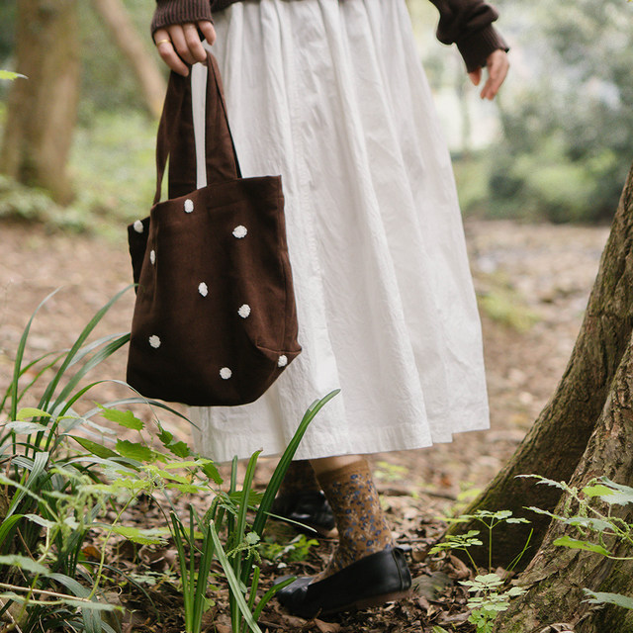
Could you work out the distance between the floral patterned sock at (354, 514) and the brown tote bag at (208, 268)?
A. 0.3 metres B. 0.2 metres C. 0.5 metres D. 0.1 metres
C.
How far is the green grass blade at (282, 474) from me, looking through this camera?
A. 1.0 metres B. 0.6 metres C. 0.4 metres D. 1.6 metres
D.
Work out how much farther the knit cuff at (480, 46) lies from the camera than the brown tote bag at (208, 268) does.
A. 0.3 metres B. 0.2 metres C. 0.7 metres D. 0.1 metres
A.
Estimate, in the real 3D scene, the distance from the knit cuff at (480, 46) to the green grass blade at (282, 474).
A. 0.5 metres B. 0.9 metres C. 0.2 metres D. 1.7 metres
B.
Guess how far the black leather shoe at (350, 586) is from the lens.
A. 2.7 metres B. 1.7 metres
B.
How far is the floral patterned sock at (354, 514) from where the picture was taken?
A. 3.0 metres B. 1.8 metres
B.
